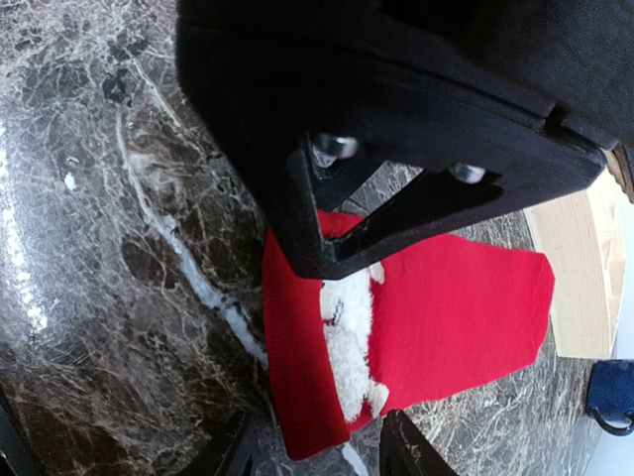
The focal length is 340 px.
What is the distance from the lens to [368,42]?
0.093 ft

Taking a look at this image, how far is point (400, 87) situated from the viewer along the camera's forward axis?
32mm

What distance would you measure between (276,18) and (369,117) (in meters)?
0.015

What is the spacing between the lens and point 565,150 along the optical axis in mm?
34

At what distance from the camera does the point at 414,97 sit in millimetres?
33

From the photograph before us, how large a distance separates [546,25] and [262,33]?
0.027 metres

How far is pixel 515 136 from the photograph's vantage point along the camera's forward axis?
3.4 cm

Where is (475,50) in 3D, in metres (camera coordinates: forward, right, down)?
(0.026, 0.016, -0.018)

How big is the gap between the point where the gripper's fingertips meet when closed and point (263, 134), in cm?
6.0

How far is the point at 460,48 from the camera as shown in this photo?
0.026 meters

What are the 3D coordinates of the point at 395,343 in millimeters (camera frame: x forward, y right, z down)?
(109, 30, 36)

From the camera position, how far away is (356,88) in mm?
33

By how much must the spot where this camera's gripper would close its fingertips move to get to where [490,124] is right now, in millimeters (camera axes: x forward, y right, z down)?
(-47, 20, -43)

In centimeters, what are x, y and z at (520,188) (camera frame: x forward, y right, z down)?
(4.2, 3.1, -0.7)

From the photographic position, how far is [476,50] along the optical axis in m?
0.026

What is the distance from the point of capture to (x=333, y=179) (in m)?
0.078

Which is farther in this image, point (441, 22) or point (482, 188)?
point (482, 188)

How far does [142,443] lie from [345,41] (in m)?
0.108

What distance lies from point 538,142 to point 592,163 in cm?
1.1
